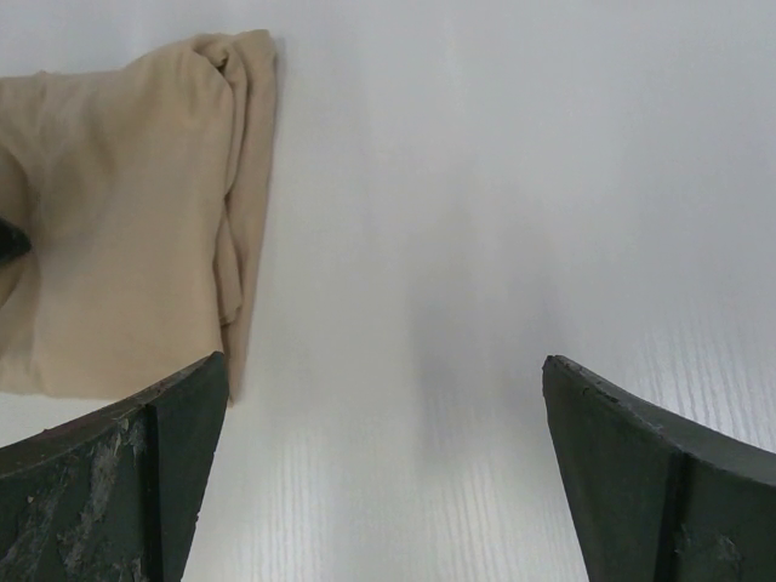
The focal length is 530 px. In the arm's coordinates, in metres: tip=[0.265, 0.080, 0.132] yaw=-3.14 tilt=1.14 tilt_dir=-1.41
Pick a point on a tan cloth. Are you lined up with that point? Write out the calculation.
Tan cloth: pixel (113, 158)
Where the gripper would land if it went straight down: (464, 392)
Gap right in the picture ≈ -0.215 m
Gap up in the picture ≈ 0.146 m
Picture right, in the arm's axes = (cos(yaw), sin(yaw)) = (cos(-3.14), sin(-3.14)) = (-1.000, -0.002)
Picture up, in the arm's axes = (-sin(yaw), cos(yaw)) = (0.002, -1.000)
Move = gap right × picture right + gap up × picture up = -0.215 × (-1.000, -0.002) + 0.146 × (0.002, -1.000) = (0.215, -0.146) m
Goal = tip + move = (0.265, 0.080) + (0.215, -0.146) = (0.480, -0.066) m
Distance to move = √(0.215² + (-0.146)²) = 0.260 m
Lined up (within 0.02 m)? 0.260 ≥ 0.02, so no
